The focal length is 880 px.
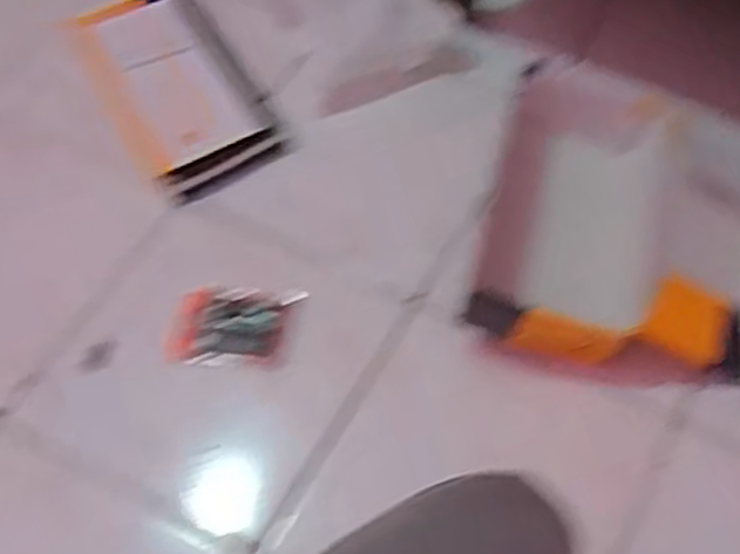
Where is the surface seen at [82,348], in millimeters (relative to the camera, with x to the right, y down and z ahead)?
(-291, 76, 978)

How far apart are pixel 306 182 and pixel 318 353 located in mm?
218

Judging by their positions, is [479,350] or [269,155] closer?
[479,350]

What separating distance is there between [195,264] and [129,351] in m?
0.121

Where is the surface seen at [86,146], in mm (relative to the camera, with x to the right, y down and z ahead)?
(-312, -145, 1074)

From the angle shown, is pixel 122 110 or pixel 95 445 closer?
pixel 95 445

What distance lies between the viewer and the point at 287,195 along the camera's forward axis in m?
1.053

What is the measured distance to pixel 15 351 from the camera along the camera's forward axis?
38.65 inches

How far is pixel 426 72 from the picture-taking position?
3.589ft

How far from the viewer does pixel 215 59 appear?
1140 mm

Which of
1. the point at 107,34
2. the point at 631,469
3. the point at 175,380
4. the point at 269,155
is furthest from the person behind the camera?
the point at 107,34

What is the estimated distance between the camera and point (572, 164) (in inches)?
39.69

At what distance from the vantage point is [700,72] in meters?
1.080

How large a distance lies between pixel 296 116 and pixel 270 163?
79 millimetres

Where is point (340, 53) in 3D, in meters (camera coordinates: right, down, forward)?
(-0.030, -0.269, 1.091)

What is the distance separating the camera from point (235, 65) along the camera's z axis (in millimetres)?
1137

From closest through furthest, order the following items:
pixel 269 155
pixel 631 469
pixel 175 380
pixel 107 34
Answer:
pixel 631 469, pixel 175 380, pixel 269 155, pixel 107 34

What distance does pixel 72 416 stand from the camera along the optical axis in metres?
0.957

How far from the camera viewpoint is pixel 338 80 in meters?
1.102

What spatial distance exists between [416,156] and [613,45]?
31.7 centimetres

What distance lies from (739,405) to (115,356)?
0.640 meters

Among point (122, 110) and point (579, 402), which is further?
point (122, 110)

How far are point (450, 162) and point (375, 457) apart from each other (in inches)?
14.58
